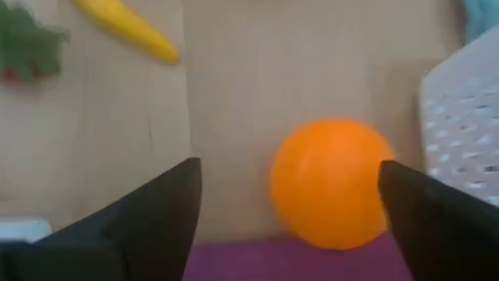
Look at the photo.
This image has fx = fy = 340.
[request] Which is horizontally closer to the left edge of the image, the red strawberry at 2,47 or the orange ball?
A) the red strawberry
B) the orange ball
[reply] A)
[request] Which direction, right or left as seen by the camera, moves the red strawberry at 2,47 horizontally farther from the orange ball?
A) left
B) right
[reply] A)
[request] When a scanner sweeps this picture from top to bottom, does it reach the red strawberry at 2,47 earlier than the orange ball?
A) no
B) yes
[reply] B)
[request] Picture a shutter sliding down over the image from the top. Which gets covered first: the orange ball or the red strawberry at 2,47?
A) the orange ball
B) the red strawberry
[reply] B)
